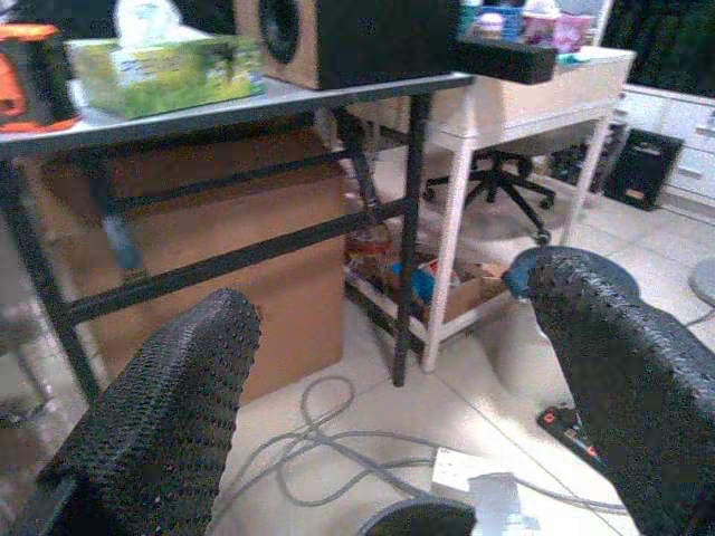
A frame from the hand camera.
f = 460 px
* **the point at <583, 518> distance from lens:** 85.5 cm
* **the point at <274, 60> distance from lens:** 65.9 cm
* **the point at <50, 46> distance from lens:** 40.9 cm
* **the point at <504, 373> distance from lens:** 108.6 cm
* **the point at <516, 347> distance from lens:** 102.2 cm
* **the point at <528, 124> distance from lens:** 93.8 cm
